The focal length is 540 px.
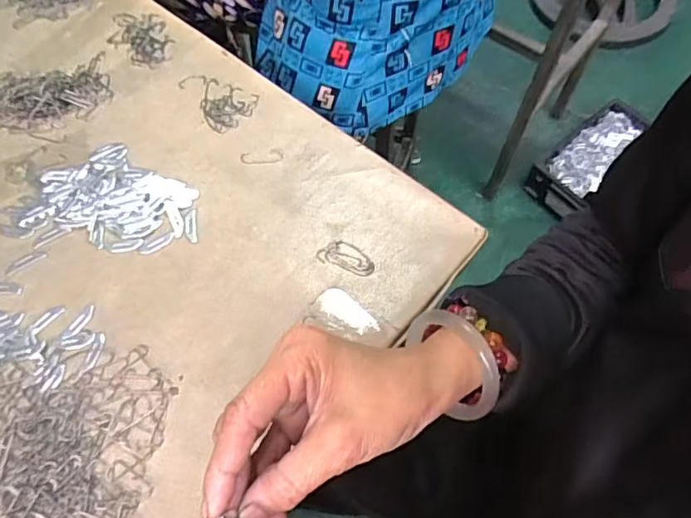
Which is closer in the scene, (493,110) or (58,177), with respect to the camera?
(58,177)

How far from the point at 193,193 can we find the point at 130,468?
251mm

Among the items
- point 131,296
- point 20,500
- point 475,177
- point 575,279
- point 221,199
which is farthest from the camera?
point 475,177

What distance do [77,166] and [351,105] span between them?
1.143 ft

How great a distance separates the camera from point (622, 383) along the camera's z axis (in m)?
0.276

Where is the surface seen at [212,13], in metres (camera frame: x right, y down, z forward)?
(-0.199, -0.367, 0.806)

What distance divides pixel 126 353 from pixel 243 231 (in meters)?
0.147

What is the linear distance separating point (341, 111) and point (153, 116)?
0.255 meters

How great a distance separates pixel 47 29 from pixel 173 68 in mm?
165

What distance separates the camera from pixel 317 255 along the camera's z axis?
492mm

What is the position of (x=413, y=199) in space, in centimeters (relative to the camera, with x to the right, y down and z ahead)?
(6.5, -5.7, 51.8)

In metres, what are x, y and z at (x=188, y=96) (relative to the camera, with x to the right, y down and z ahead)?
(-0.170, -0.175, 0.581)

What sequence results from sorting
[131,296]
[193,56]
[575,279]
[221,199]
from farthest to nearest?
[193,56] → [221,199] → [131,296] → [575,279]

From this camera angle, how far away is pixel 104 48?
613mm

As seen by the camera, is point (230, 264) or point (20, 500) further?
point (230, 264)

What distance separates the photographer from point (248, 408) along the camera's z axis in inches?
9.01

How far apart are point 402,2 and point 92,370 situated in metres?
0.513

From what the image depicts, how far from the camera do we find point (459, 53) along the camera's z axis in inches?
29.26

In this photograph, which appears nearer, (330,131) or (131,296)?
(131,296)

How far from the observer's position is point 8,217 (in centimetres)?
51.0

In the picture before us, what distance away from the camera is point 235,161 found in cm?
54.3

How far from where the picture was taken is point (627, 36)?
1723 mm

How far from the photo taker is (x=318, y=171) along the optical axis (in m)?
0.535
